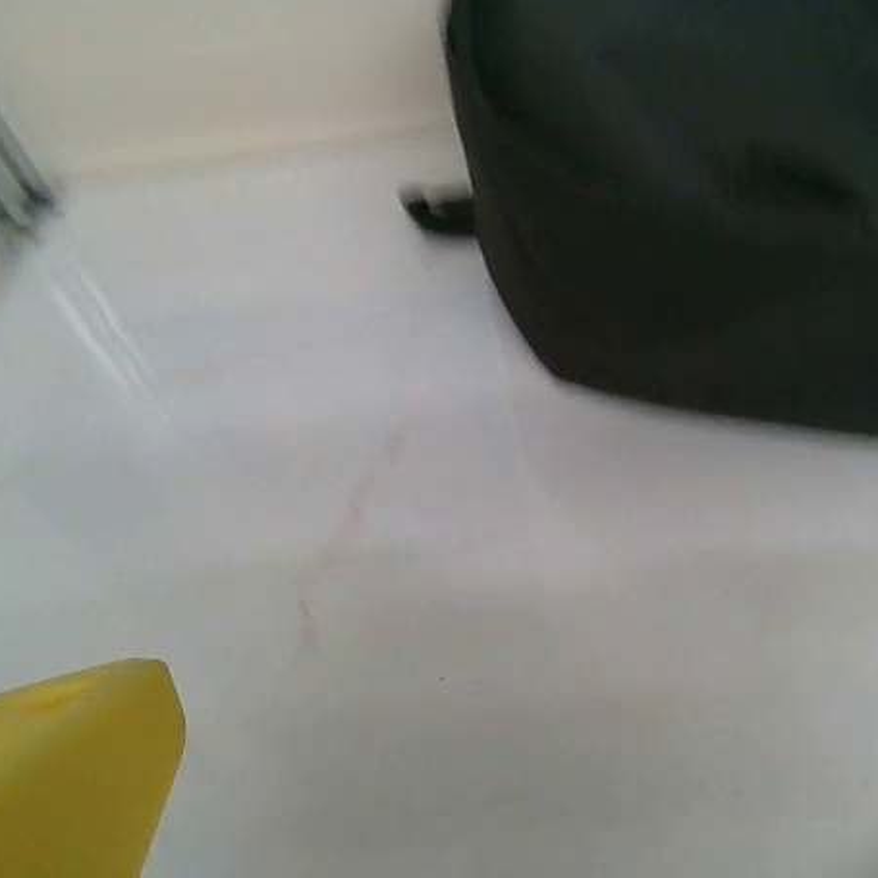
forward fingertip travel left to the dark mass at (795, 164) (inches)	6
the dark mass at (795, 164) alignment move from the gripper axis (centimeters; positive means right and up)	[7, 4]
